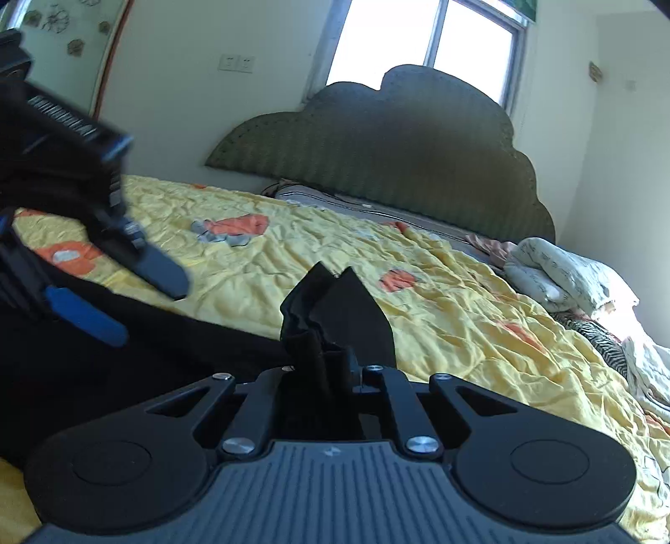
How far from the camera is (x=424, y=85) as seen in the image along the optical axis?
1309mm

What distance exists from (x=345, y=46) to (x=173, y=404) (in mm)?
1721

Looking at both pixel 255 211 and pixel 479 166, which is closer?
pixel 255 211

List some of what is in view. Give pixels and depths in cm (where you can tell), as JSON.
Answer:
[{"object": "window", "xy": [423, 46]}, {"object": "dark green headboard", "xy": [394, 159], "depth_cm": 143.7}, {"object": "pants", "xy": [335, 306]}]

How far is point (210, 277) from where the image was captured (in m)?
0.291

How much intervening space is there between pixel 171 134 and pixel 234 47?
54.5 centimetres

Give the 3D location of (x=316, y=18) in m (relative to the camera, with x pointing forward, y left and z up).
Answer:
(1.157, 0.089, 1.330)

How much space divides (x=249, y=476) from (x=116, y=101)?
6.148 feet

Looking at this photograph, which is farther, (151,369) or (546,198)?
(546,198)

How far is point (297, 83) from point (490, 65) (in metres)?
1.149

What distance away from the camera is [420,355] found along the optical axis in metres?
0.253

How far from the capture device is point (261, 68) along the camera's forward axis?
1.233 metres

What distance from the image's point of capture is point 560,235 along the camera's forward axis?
177.4 centimetres

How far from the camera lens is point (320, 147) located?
1379 millimetres

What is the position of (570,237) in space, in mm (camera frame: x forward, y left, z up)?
(1676, -1622, 303)

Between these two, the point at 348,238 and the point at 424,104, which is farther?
the point at 424,104

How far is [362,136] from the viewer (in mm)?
1377

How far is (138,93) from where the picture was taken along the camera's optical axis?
1166mm
